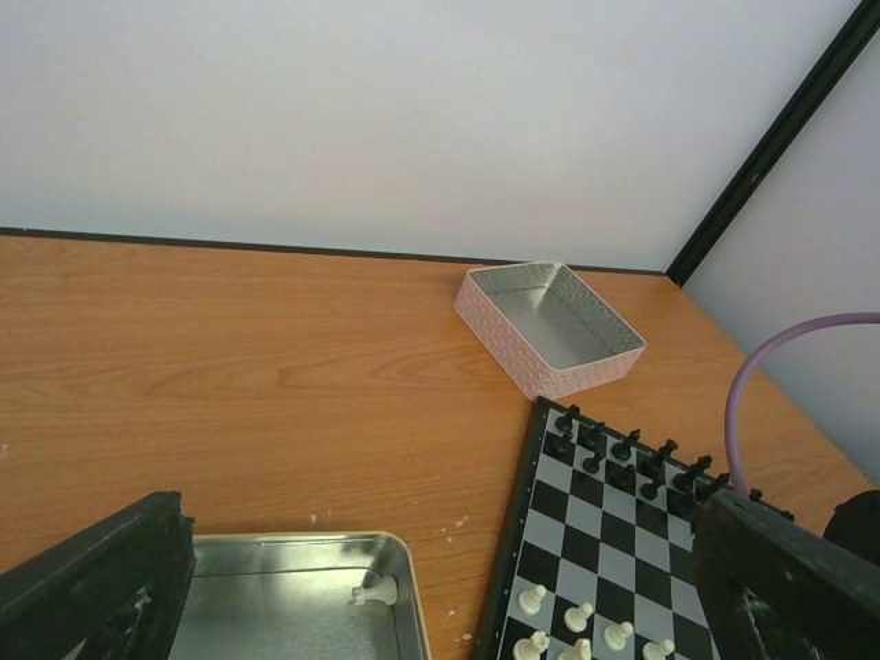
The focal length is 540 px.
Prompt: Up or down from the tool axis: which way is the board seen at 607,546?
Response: For pointing at the board seen at 607,546, the required vertical shift in the gripper's frame is down.

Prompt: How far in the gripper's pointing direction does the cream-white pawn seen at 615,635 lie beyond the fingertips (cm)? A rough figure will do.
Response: Looks like 18 cm.

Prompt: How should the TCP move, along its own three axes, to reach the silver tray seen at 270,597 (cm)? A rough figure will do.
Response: The hand-frame displacement from the fingertips to the silver tray seen at 270,597 is 11 cm to the left, 23 cm down and 17 cm forward.

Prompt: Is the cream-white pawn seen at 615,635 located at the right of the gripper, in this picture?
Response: Yes

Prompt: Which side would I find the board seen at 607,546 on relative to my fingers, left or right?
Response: Right!

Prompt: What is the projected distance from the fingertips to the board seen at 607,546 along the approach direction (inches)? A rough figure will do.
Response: I'd say 10 in.

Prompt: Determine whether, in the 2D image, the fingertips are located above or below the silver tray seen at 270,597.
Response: In the 2D image, the fingertips are above the silver tray seen at 270,597.

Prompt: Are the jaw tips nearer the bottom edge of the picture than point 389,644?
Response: No.

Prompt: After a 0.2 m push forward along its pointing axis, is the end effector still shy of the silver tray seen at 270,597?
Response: No

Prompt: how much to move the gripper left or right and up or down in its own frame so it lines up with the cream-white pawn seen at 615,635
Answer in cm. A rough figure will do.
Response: Shift 12 cm to the right and 28 cm down.

